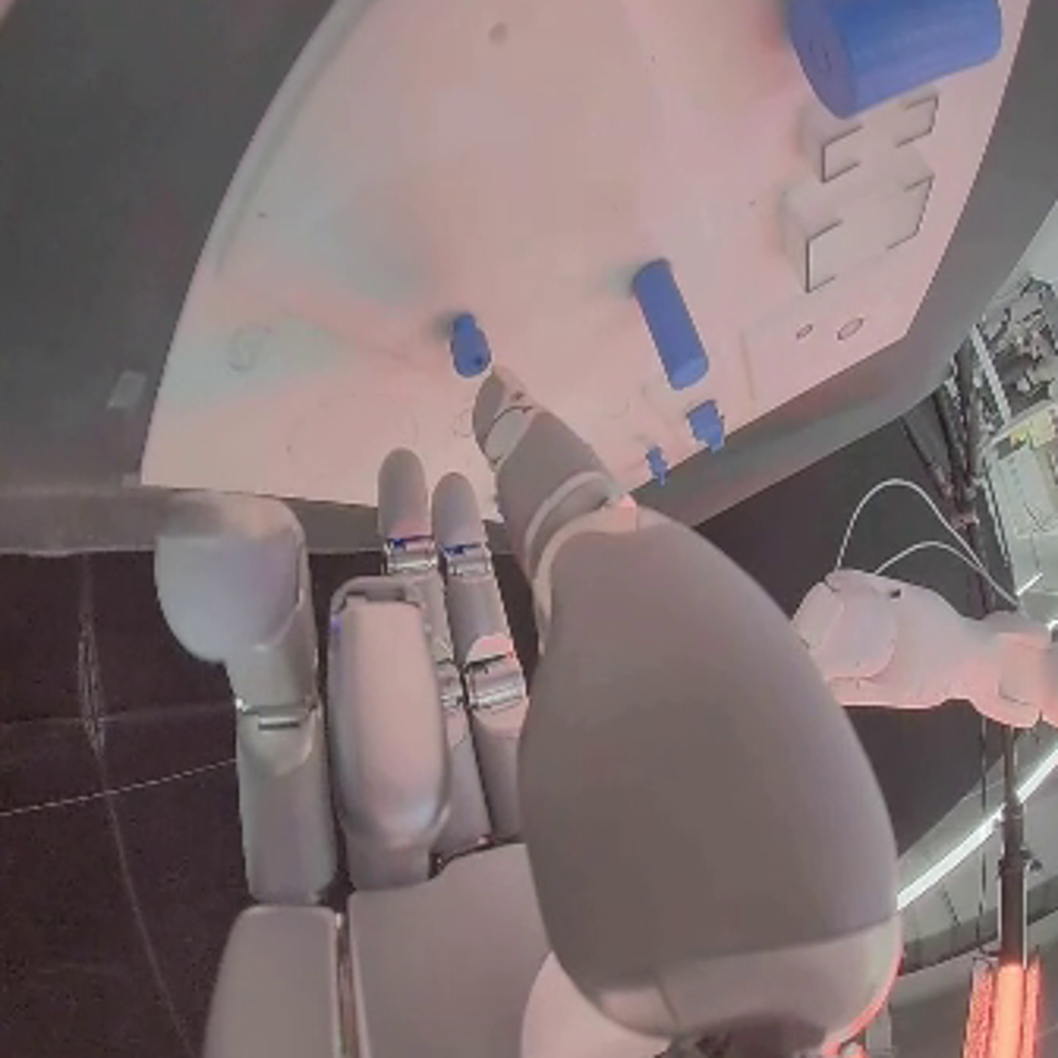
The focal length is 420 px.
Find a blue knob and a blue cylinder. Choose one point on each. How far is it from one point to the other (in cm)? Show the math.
Blue knob: at (470, 351), depth ≈ 13.2 cm
Blue cylinder: at (659, 297), depth ≈ 13.9 cm
Difference across the image ≈ 6.9 cm
Depth difference = 13.9 − 13.2 = 0.7 cm
Distance = √(difference across the image² + depth difference²) = √(6.9² + 0.7²) = 6.9 cm
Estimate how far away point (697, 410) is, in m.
0.28
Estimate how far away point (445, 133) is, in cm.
8.6
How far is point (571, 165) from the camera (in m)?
0.11
